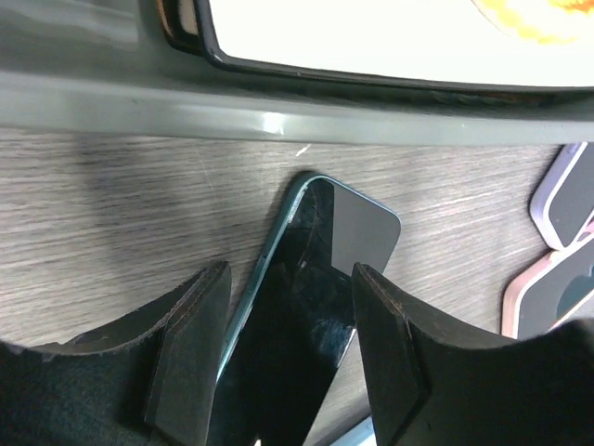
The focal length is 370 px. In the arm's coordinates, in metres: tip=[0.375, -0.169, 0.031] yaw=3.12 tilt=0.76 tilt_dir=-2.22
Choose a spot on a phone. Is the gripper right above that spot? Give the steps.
Phone: at (311, 288)
Spot straight below the gripper: (275, 259)
Gap right in the image ≈ 0.018 m
Gap up in the image ≈ -0.019 m
Image right, in the arm's axes = (cos(yaw), sin(yaw)) = (cos(3.12), sin(3.12)) = (-1.000, 0.022)
Image up, in the arm's axes = (-sin(yaw), cos(yaw)) = (-0.022, -1.000)
Move = gap right · image right + gap up · image up = 0.018 · (-1.000, 0.022) + (-0.019) · (-0.022, -1.000) = (-0.018, 0.019) m
Goal = tip + move = (0.375, -0.169) + (-0.018, 0.019) = (0.357, -0.150) m
Distance to move = √((-0.018)² + 0.019²) = 0.026 m
Lined up (within 0.02 m)? 0.026 ≥ 0.02, so no
